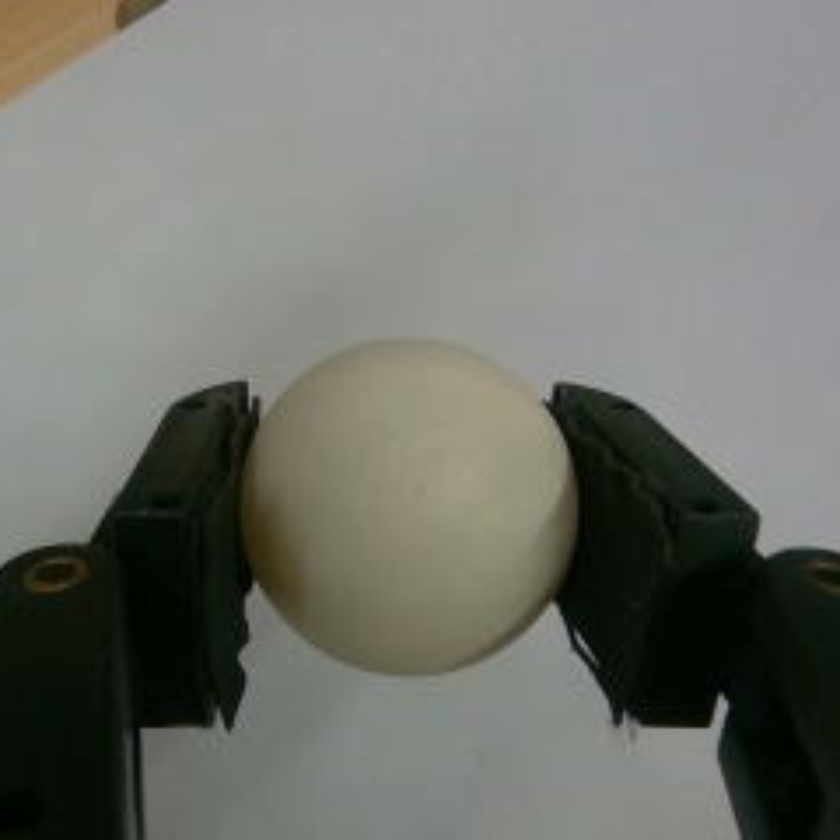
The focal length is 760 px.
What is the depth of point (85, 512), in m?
0.20
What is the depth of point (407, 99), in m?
0.26
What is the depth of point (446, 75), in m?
0.26
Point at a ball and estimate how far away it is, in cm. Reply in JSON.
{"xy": [407, 477], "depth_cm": 7.4}
